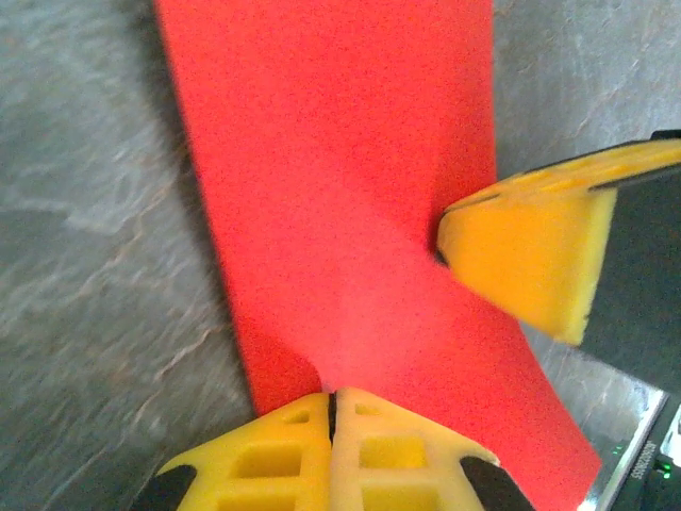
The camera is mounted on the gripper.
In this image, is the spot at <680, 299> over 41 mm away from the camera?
Yes.
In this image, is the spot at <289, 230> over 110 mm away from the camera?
No.
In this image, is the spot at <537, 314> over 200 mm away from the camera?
No.
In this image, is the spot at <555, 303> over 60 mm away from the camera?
Yes.
